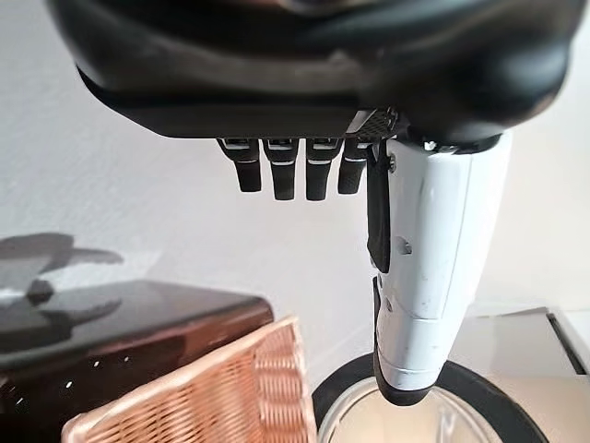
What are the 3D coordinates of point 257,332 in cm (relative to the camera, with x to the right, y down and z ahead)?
(-3.8, 9.8, 25.2)

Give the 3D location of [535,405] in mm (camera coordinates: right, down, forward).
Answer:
(458, 372, 585)

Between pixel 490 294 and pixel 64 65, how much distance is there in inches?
48.93

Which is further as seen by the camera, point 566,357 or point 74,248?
point 566,357

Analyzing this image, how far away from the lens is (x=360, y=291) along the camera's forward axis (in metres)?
0.823

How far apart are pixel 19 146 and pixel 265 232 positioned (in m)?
0.373

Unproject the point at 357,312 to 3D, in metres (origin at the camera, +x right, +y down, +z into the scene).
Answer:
(0.142, 0.250, 0.782)

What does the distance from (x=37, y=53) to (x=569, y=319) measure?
1.332 meters

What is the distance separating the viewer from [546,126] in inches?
36.67

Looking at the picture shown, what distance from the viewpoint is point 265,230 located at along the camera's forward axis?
595 mm

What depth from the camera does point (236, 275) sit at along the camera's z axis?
1.690 feet

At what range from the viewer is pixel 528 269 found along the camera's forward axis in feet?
3.165

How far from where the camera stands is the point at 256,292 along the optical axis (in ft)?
1.776

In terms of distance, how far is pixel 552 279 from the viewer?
92.6 cm

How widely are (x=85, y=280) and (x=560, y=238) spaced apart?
1189 mm

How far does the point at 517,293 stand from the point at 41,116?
1251mm

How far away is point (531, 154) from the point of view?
0.955 meters

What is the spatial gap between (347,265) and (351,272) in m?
0.026

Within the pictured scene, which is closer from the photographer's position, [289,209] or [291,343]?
[291,343]

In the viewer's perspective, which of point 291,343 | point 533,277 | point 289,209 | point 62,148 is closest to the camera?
point 291,343

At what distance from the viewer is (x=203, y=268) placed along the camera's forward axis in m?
0.469

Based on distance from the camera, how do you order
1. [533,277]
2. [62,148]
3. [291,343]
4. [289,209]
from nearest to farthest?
[291,343] < [62,148] < [289,209] < [533,277]
